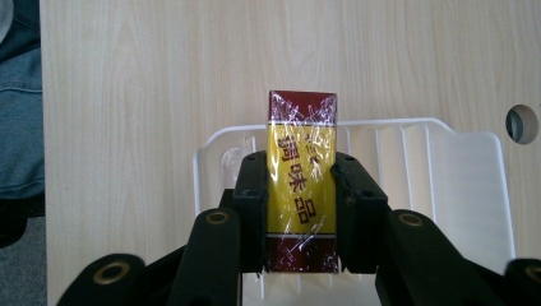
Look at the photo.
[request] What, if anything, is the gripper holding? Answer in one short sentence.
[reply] The gripper is holding a yellow and maroon packet in shiny clear wrap.
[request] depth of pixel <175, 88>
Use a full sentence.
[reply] The distance between the camera and pixel <175, 88> comes out to 26.2 cm.
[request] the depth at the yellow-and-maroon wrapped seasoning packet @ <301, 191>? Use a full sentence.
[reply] The distance between the camera and the yellow-and-maroon wrapped seasoning packet @ <301, 191> comes out to 9.2 cm.
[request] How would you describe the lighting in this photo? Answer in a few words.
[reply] Fairly dim indoor lighting
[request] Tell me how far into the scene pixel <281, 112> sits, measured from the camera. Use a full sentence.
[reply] Looking through the camera, pixel <281, 112> is about 9.4 cm away.
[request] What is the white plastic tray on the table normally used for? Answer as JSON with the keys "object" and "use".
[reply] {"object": "white plastic tray", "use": "holding or organizing items"}
